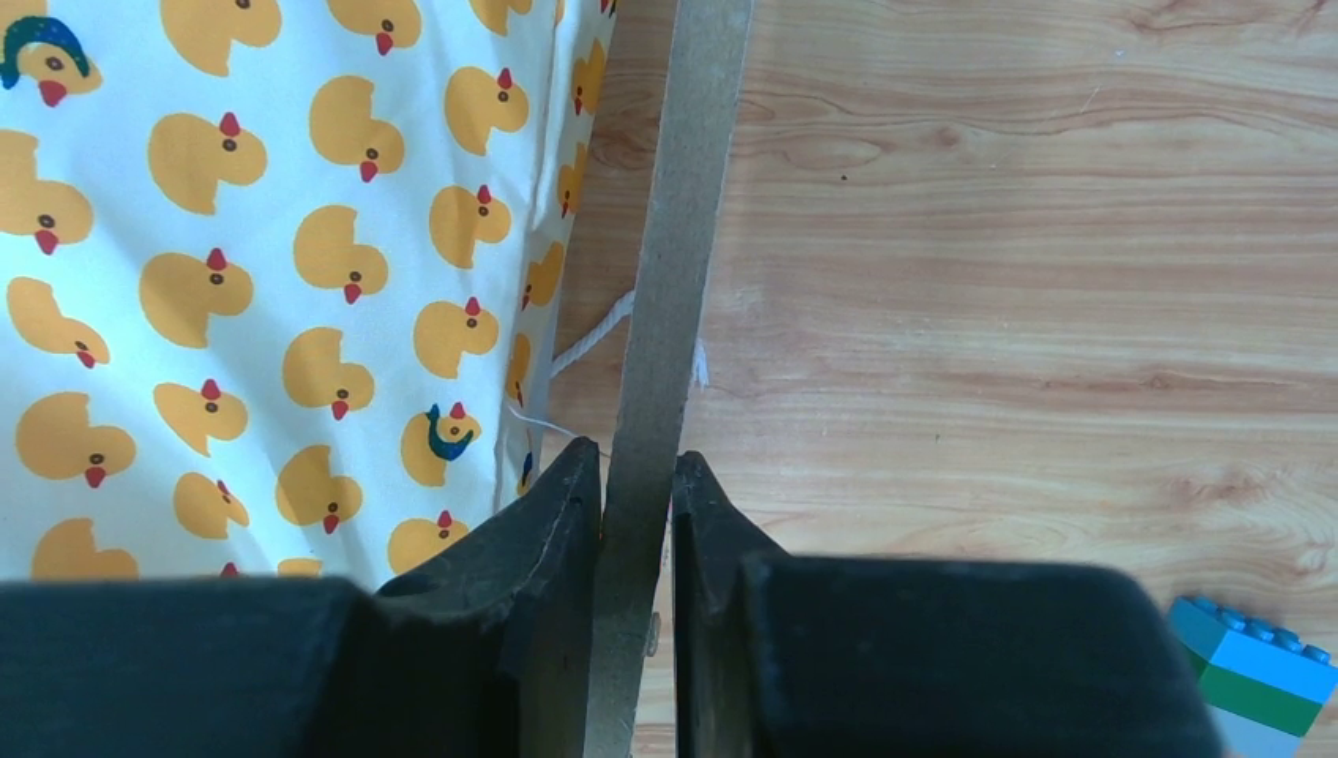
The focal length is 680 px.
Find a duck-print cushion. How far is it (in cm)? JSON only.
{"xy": [294, 166], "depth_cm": 27.1}
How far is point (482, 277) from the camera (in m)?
0.291
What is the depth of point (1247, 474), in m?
0.337
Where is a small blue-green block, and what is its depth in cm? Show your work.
Location: (1280, 662)
Edges: (1244, 674), (1263, 621)
Apparent size = sqrt((1263 - 1244)^2 + (674 - 621)^2) = 56 px
Real size ≈ 2.7 cm
Depth = focal length * real size / apparent size = 680 * 2.7 / 56 = 32.8 cm
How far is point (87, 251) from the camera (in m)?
0.273
